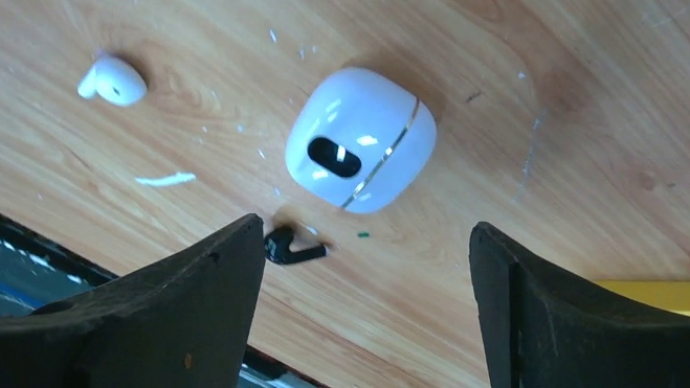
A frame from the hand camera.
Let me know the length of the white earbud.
0.024 meters
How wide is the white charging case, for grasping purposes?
0.043 meters
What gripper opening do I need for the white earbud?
0.016 meters
